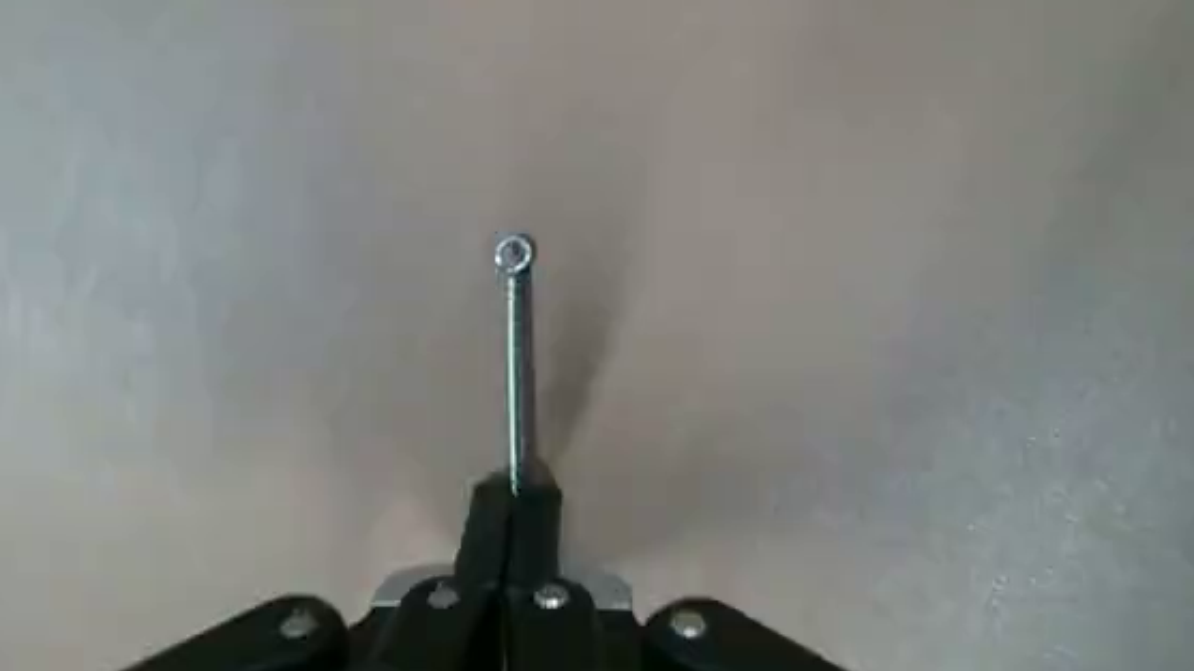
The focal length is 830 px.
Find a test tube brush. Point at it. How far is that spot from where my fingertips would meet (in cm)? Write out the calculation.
Where the fingertips would meet: at (521, 526), depth ≈ 15.6 cm
Test tube brush: at (517, 371), depth ≈ 15.0 cm
Forward = object depth − fingertip depth = 15.0 − 15.6 = -0.6 cm
Right of the fingertips ≈ 0.0 cm
Down from the fingertips ≈ -3.0 cm
Distance = √(forward² + right² + down²) = √((-0.6)² + 0.0² + (-3.0)²) = 3.1 cm
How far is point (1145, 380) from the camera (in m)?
0.150
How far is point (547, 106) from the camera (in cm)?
14.8
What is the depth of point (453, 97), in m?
0.149
